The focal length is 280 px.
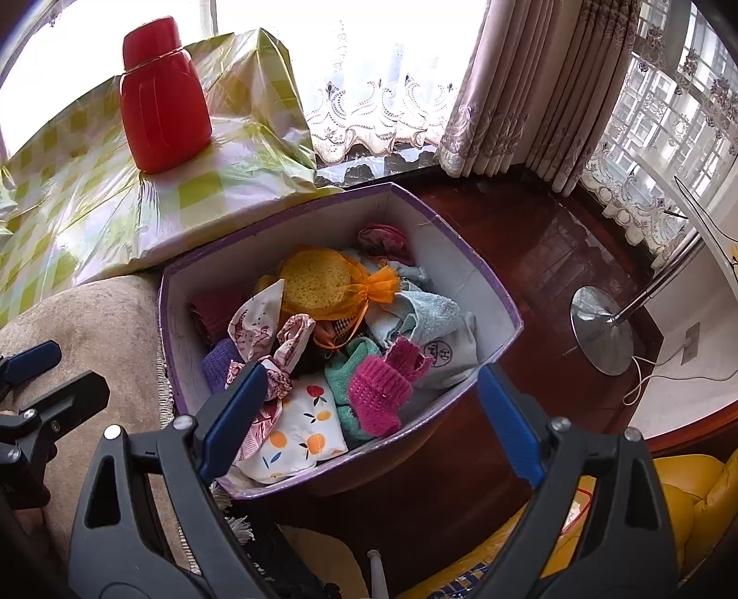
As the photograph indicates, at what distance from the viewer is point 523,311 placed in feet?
3.149

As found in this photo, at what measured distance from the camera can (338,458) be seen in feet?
0.628

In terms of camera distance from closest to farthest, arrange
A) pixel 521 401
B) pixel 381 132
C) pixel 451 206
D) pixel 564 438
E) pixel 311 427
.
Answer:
pixel 564 438 → pixel 521 401 → pixel 311 427 → pixel 381 132 → pixel 451 206

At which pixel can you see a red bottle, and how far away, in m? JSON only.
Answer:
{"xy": [162, 106], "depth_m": 0.224}

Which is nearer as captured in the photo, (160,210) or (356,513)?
(160,210)

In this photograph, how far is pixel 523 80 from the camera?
2.691ft

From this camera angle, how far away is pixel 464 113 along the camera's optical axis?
967mm

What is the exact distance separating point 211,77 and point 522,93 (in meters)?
1.159

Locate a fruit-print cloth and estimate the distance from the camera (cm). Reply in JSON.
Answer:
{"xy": [300, 433], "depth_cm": 22.0}

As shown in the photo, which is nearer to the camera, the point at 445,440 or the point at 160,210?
the point at 160,210

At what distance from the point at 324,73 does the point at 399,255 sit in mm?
778

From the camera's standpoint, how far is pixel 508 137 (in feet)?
3.572

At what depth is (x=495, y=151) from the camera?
1.143 m

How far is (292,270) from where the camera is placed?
309 mm

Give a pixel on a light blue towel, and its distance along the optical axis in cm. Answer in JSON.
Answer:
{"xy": [429, 314], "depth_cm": 26.6}

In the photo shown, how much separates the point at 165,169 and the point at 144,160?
40 millimetres

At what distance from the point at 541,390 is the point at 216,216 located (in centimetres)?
99.1

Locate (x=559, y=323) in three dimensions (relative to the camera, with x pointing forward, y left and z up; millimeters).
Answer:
(944, -739, -147)

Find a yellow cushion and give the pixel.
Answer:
(692, 498)

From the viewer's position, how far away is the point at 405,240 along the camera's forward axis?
369 millimetres

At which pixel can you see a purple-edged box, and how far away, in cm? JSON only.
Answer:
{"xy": [466, 258], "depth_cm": 30.5}

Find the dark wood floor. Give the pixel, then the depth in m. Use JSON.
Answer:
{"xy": [544, 240], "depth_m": 1.226}

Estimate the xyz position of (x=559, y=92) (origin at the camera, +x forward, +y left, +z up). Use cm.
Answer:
(98.7, -98.9, 102.8)
